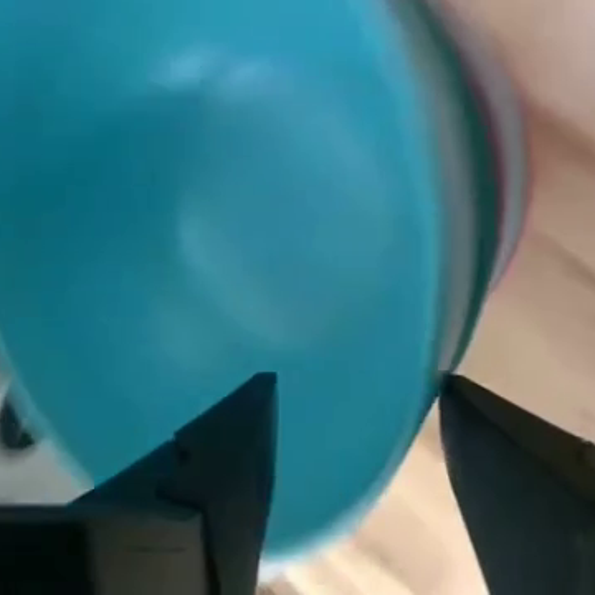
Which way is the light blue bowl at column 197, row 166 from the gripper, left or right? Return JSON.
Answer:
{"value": "left"}
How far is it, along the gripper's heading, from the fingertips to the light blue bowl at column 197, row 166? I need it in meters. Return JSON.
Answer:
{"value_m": 0.090}
